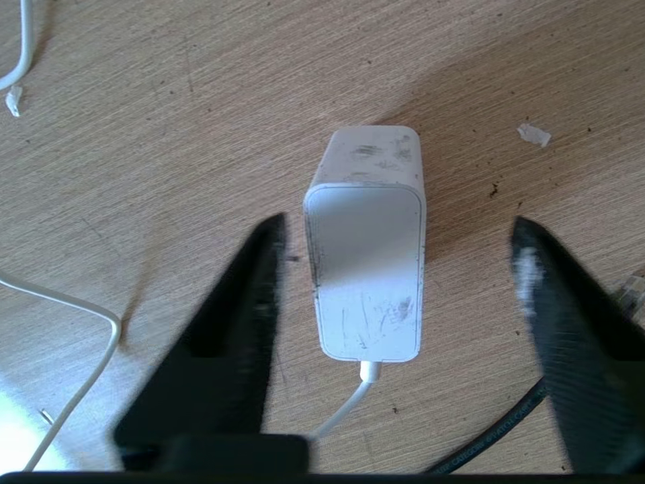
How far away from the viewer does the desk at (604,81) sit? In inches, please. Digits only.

5.9

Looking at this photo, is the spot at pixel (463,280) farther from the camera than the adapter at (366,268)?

yes

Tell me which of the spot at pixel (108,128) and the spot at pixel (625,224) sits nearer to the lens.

spot at pixel (625,224)

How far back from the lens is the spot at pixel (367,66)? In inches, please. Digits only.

6.5

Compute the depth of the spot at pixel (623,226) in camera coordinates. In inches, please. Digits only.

6.1

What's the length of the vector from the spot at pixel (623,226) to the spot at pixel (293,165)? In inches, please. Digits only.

5.1

